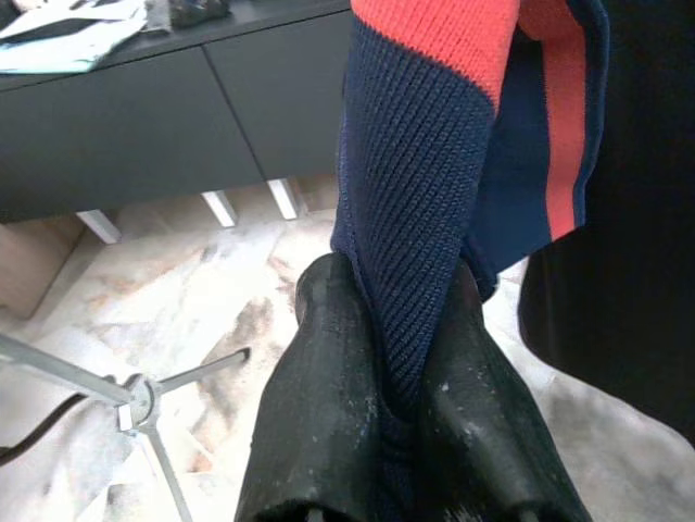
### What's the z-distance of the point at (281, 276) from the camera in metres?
1.080

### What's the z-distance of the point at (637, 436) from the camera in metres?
0.699

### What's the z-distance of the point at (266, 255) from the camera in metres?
1.138

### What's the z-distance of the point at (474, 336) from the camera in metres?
0.065

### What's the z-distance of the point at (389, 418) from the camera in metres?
0.063

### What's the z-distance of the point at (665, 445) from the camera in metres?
0.683

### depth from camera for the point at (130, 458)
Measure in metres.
0.885

